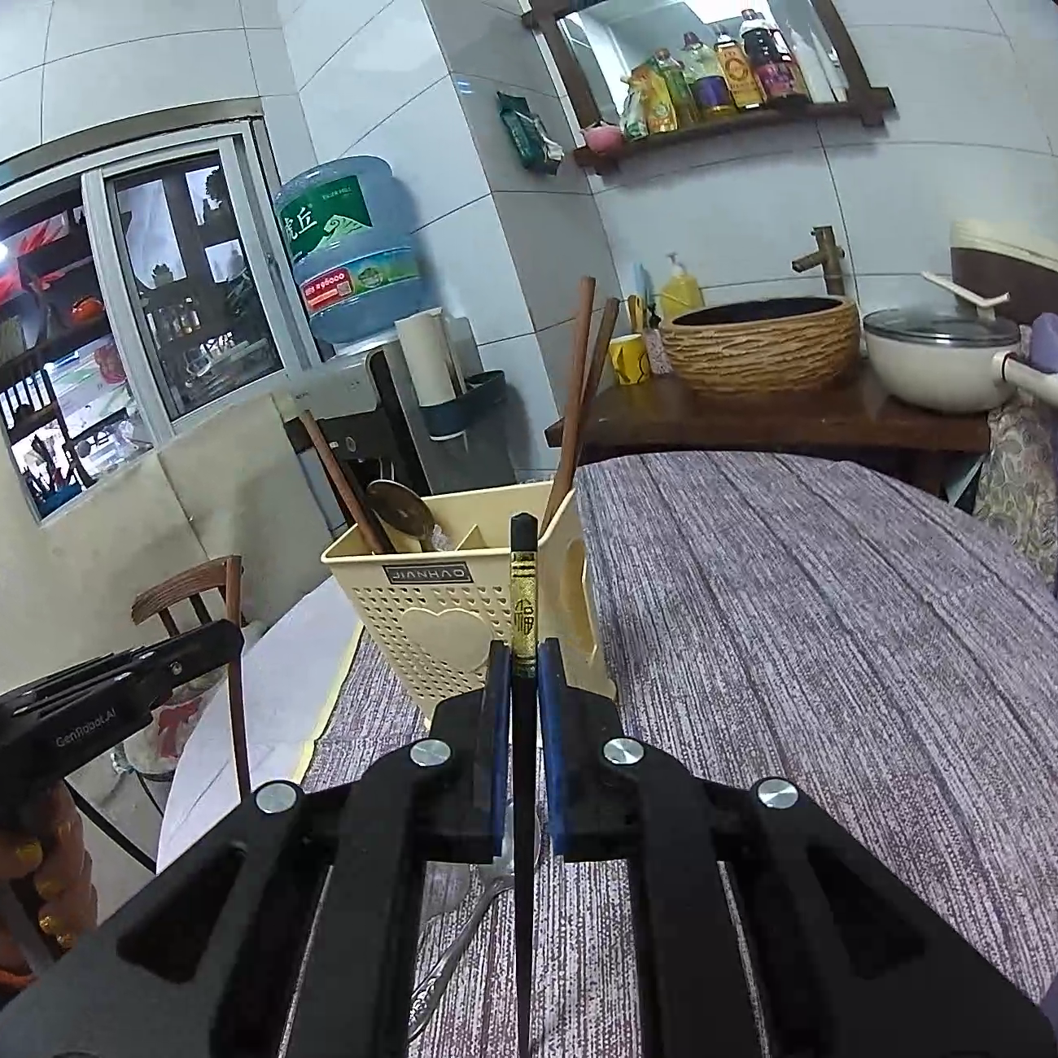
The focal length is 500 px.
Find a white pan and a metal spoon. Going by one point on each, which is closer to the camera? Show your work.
White pan: at (934, 376), depth ≈ 47.6 cm
Metal spoon: at (396, 504), depth ≈ 30.4 cm
Depths: 30.4 < 47.6
Closer: metal spoon
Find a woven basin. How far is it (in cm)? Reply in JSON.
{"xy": [780, 343], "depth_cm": 63.7}
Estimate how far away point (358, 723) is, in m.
0.360
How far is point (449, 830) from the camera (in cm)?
6.6
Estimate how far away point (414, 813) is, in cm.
6.6
